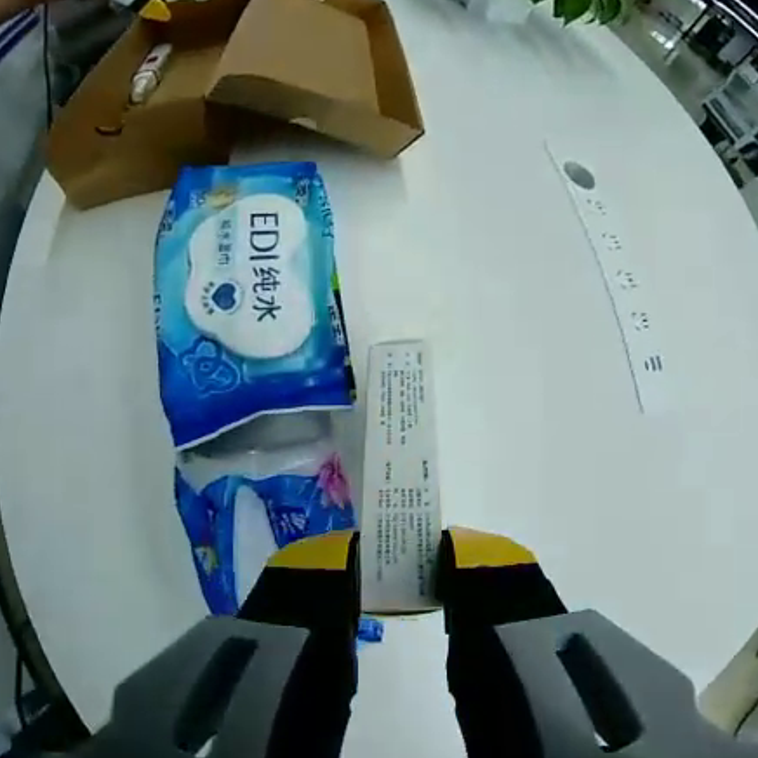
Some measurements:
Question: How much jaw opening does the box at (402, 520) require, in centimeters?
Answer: 2.5

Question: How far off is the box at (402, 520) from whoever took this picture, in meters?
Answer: 0.113

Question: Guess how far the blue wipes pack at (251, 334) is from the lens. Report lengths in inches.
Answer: 7.2

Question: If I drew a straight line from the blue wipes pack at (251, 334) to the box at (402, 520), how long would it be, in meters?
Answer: 0.126

